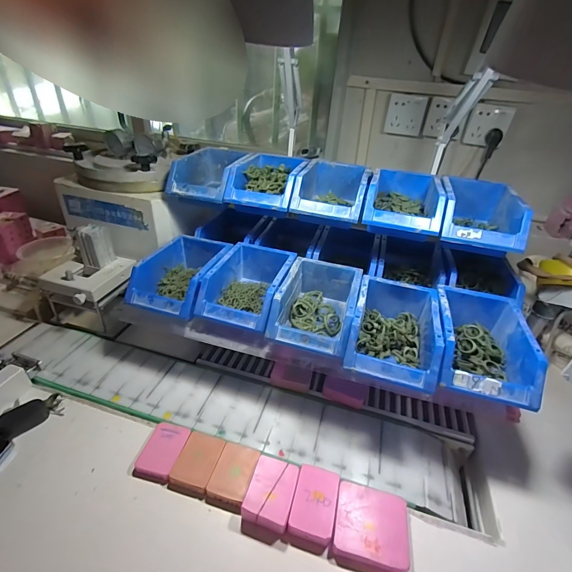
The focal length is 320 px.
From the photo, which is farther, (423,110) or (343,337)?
(423,110)

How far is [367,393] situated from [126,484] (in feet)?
1.283

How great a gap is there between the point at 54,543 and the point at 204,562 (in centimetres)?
17.9

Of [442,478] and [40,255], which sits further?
[40,255]

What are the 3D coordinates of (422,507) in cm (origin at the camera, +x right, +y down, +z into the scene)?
(17.9, 29.0, 41.8)

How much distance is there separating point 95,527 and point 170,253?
42.2 cm

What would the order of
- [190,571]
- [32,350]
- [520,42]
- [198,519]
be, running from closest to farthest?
[520,42], [190,571], [198,519], [32,350]

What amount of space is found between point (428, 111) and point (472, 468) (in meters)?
0.757

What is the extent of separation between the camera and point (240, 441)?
0.476 m

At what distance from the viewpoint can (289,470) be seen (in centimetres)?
42.4

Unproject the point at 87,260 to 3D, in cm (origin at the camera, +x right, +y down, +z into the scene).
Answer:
(-40.3, -5.3, 64.9)

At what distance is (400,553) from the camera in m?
0.367

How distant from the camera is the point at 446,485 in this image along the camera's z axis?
17.66 inches

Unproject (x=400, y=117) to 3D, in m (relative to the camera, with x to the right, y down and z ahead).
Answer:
(0.281, -0.415, 0.785)

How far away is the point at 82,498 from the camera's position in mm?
410

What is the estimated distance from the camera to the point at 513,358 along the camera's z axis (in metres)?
0.458

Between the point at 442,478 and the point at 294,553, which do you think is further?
the point at 442,478

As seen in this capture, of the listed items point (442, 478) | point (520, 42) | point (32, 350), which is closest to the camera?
point (520, 42)

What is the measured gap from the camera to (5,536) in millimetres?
376

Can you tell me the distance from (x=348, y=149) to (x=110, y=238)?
2.120 feet

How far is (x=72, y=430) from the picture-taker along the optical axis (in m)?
0.481

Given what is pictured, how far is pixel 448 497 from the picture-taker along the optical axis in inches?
17.22

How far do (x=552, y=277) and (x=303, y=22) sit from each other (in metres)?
0.553
